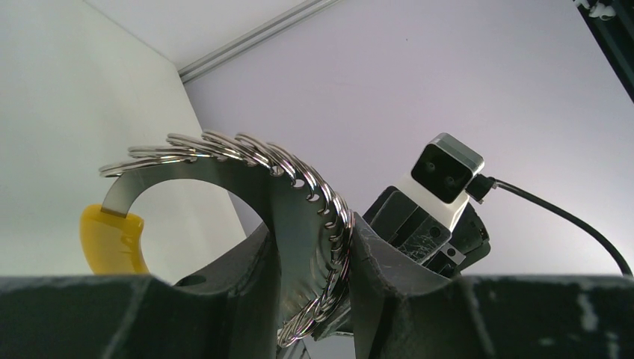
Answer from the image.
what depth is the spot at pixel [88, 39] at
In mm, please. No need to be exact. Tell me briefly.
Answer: 518 mm.
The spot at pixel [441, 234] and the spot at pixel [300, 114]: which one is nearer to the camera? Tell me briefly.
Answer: The closer one is the spot at pixel [441, 234].
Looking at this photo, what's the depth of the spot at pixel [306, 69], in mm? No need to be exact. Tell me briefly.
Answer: It's about 824 mm away.
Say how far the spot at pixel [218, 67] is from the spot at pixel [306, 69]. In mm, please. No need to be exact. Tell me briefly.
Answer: The distance is about 238 mm.
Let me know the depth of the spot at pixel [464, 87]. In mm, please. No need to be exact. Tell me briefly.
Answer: It's about 765 mm away.
